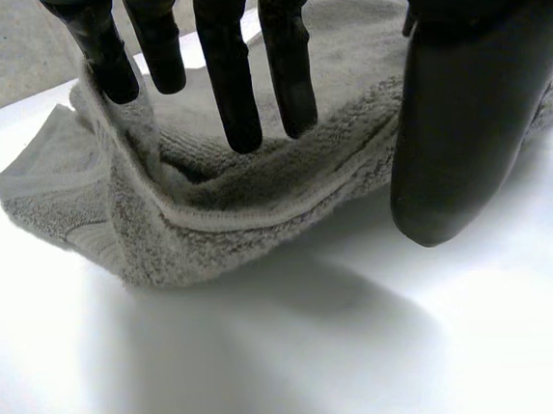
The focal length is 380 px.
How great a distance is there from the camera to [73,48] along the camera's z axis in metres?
0.632

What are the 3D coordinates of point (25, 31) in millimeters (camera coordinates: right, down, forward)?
(-388, -272, 583)

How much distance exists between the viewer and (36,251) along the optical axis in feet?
0.959

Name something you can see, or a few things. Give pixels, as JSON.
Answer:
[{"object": "towel", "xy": [225, 207]}]

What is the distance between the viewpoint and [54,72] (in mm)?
625

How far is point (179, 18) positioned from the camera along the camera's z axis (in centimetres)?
72.9

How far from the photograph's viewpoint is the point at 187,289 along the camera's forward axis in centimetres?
24.1

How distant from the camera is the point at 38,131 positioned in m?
0.440

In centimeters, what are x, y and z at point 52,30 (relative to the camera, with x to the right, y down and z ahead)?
(-35.9, -28.4, 60.5)

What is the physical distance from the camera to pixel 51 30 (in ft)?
1.980

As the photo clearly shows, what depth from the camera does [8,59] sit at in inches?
22.86
